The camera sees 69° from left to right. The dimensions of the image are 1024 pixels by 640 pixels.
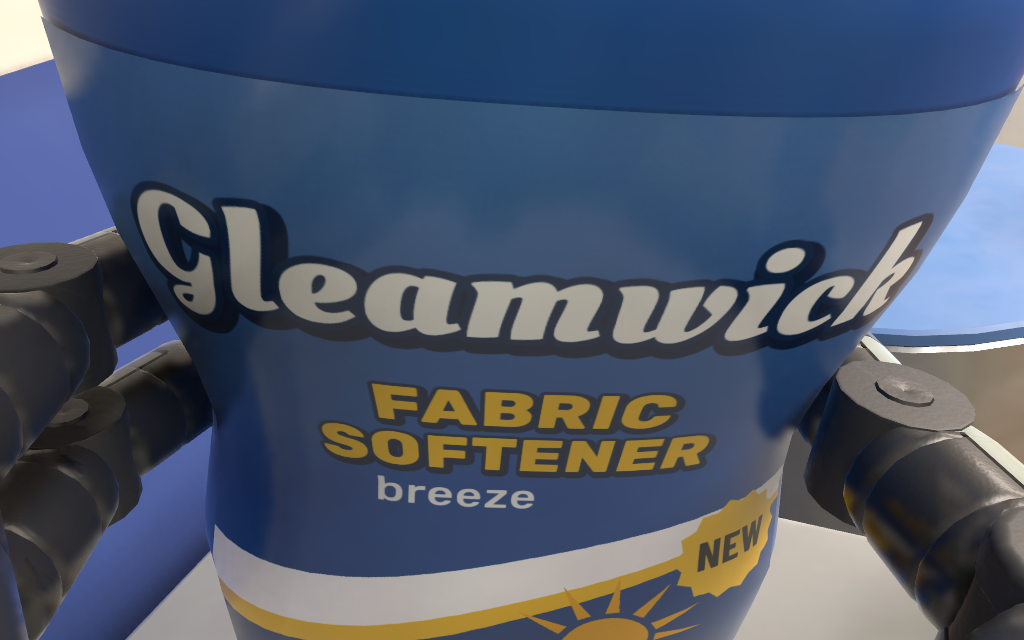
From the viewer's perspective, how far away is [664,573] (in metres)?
0.121

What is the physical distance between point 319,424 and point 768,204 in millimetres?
62

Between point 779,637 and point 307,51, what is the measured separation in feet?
1.067

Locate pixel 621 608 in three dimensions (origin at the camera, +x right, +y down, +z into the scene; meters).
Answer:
(0.018, 0.048, 0.124)

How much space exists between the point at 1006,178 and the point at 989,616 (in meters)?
0.763

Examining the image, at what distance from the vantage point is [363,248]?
0.076 meters

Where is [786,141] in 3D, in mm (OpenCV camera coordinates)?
(26, -17, 70)

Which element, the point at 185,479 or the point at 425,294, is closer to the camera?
the point at 425,294

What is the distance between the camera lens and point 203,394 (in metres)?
0.123

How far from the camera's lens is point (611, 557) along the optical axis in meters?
0.117

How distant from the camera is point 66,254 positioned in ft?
0.328

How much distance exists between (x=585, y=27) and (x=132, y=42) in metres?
0.041

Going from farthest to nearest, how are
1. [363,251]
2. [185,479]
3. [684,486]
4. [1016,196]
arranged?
[1016,196] → [185,479] → [684,486] → [363,251]

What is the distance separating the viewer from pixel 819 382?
104 millimetres

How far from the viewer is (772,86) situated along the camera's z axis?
0.218 feet

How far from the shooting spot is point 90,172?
1.182ft

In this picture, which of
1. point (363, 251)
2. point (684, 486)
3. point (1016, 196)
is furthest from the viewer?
point (1016, 196)

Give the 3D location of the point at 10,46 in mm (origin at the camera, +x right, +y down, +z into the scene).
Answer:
(-217, -118, 324)

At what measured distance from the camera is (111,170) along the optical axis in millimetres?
80

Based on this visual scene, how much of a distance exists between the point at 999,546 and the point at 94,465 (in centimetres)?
11.0

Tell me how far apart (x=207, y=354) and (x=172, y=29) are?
1.77 inches

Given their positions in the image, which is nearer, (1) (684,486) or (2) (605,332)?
(2) (605,332)
